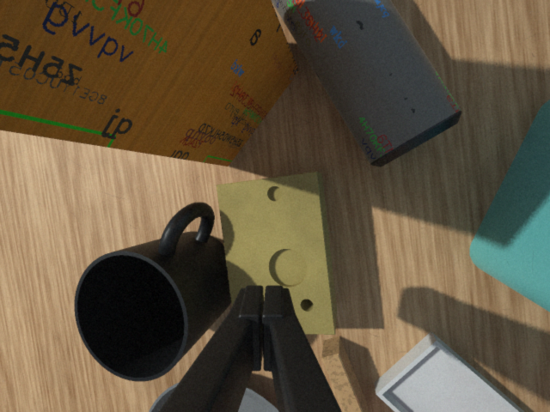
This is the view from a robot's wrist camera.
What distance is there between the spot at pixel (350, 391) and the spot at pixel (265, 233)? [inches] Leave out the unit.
4.7

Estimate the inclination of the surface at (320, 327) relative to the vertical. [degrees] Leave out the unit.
90

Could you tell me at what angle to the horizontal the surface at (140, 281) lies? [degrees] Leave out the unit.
89

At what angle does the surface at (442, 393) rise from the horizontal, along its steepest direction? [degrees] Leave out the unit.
0

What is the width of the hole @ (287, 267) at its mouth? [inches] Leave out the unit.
1.0

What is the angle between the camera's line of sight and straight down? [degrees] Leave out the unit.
14

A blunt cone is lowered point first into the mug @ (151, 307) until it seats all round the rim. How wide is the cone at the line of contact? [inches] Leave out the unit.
2.8

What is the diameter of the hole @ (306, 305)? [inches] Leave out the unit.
0.3

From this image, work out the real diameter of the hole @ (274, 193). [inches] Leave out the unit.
0.4

